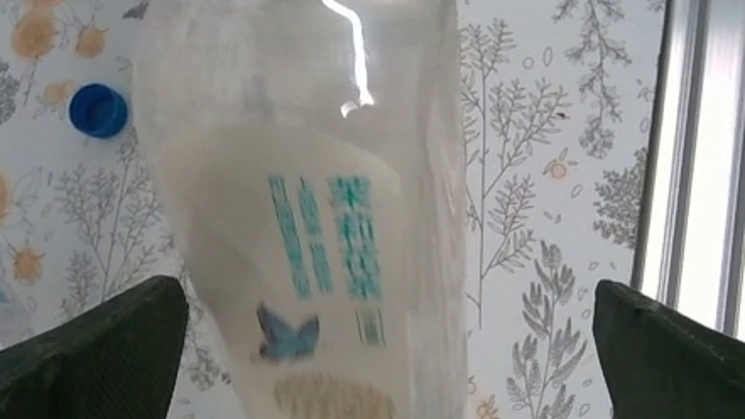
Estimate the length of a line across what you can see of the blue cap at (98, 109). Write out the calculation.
Real size ≈ 3.2 cm
Edges: (98, 83), (98, 137)
Size in pixels = 137 - 83 = 54 px
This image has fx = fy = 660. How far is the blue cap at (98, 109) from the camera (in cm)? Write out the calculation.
Depth = focal length * real size / size in pixels = 660 * 3.2 / 54 = 39.1 cm
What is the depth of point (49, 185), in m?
0.39
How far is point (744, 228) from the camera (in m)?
0.34
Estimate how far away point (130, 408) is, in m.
0.12
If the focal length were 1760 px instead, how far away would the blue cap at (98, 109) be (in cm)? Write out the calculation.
Depth = focal length * real size / size in pixels = 1760 * 3.2 / 54 = 104.3 cm
